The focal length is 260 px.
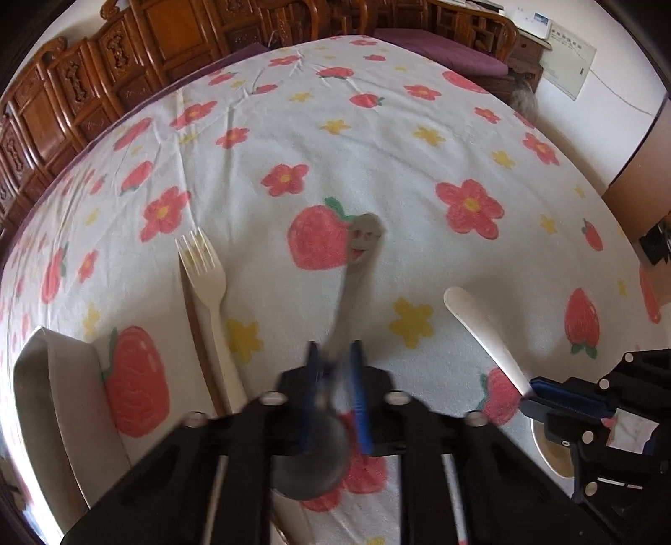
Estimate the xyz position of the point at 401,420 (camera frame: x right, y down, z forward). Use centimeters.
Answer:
(2.1, 4.2, 7.1)

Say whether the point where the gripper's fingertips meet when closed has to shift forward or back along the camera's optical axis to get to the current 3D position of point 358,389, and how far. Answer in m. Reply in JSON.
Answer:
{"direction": "back", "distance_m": 0.043}

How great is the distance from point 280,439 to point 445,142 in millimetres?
241

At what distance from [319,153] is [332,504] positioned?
9.33 inches

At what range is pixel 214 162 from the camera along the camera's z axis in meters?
0.194

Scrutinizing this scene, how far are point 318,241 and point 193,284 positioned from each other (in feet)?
0.281

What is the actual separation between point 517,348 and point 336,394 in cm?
11.0

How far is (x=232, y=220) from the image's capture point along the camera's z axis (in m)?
0.166

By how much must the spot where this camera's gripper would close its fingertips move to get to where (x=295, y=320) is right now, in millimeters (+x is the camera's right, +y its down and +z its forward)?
(-21, -16, 7)

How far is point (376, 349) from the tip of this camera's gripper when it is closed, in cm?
2.2

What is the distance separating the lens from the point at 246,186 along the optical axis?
17.7 centimetres

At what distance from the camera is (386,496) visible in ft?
0.324

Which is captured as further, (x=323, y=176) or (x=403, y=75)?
(x=403, y=75)

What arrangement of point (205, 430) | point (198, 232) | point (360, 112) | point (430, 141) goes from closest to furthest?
1. point (205, 430)
2. point (198, 232)
3. point (430, 141)
4. point (360, 112)

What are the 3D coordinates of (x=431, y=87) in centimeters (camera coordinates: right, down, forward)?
(12.1, -24.7, 23.5)

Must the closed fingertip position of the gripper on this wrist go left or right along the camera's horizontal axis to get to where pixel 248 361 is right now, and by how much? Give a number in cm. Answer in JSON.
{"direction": "left", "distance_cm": 4.6}

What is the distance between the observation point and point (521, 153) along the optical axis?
18.7 centimetres

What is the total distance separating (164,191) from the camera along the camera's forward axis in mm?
187

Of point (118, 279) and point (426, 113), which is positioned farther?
point (426, 113)

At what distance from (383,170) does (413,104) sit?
0.408 ft

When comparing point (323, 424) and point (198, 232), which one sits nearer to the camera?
point (323, 424)

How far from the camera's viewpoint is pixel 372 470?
105mm

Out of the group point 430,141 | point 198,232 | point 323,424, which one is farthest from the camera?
point 430,141

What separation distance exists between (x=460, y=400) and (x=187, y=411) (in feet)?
0.501

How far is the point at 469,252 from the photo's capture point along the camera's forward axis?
14.7 centimetres

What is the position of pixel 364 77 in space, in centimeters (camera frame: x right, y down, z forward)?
(3.7, -26.1, 24.6)

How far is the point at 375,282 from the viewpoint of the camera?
143 millimetres
